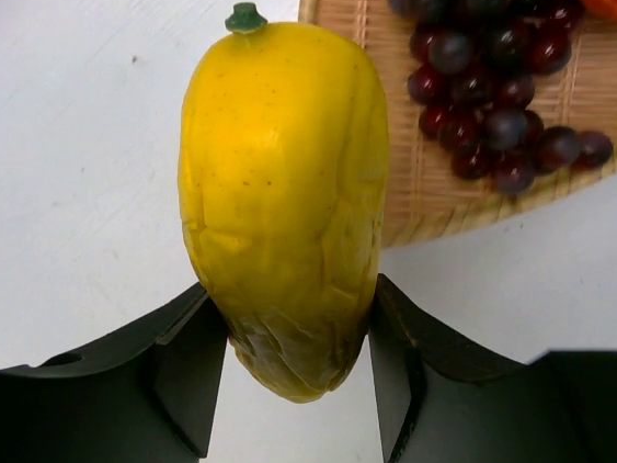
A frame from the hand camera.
<question>Estimate depth: point (x=107, y=54). Answer in a sentence.</question>
<answer>The distance from the camera to point (x=107, y=54) is 28.3 cm.</answer>
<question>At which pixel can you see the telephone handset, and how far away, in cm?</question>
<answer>I'd need a view that shows the telephone handset, and this one doesn't.</answer>
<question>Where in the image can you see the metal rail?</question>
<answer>This image doesn't seem to have a metal rail in it.</answer>
<question>How far are point (x=456, y=264) and point (x=135, y=334) from each other? Answer in a sentence.</question>
<answer>Point (x=456, y=264) and point (x=135, y=334) are 23.4 cm apart.</answer>
